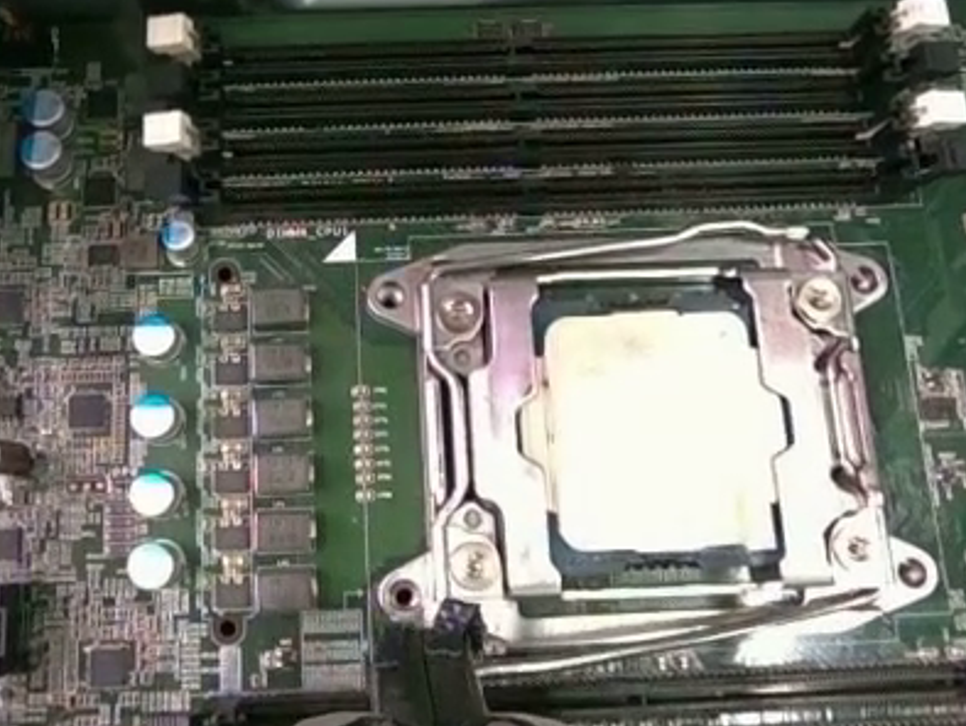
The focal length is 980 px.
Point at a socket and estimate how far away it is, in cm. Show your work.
Location: (655, 437)
Edges: (424, 452), (869, 418)
Span in the image = sqrt((869 - 424)**2 + (452 - 418)**2) = 446 px
Physical span ~ 8.4 cm
Distance = focal length * physical span / span in the image = 980 * 8.4 / 446 = 18.5 cm
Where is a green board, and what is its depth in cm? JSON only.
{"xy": [23, 398], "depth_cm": 18.6}
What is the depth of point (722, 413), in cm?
17.9
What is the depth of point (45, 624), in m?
0.177
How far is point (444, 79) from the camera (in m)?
0.202
